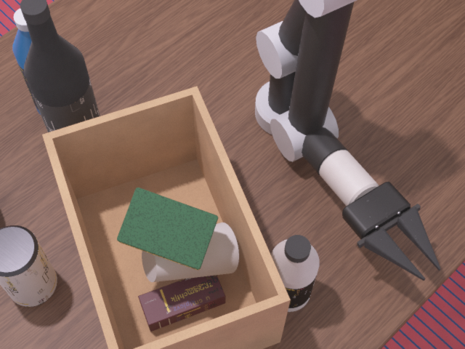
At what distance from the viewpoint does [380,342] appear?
0.967 m

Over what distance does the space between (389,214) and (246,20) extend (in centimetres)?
43.8

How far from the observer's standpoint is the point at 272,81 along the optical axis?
3.390 ft

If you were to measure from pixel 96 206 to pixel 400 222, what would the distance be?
41.7cm

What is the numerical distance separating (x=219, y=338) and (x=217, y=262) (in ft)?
0.374

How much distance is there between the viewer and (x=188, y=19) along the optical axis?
3.975 ft

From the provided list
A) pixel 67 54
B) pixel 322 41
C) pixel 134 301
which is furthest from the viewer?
pixel 134 301

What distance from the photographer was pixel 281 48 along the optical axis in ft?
3.089

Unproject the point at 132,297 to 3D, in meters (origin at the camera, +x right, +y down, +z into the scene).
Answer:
(-0.132, 0.163, 0.989)

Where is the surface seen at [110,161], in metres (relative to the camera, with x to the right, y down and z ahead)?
(-0.164, -0.017, 1.004)

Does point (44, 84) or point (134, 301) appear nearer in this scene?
point (44, 84)

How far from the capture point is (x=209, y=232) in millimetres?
881

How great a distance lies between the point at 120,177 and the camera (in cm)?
104.9

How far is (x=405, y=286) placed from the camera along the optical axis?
100.3 centimetres

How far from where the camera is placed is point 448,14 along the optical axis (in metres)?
1.220

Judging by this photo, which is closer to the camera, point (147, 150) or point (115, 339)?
point (115, 339)

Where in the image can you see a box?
(181, 300)

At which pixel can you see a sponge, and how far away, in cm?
(167, 228), 87.9 cm

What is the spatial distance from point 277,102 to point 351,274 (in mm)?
262
